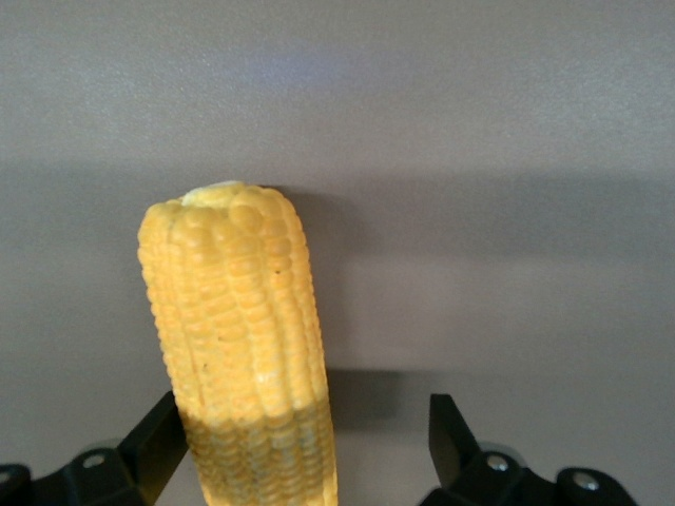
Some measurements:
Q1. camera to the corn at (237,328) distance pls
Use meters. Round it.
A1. Approximately 0.11 m.

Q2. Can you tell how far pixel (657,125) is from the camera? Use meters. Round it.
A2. Approximately 0.13 m.

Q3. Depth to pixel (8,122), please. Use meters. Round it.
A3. Approximately 0.14 m.

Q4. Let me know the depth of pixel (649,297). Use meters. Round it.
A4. Approximately 0.15 m.

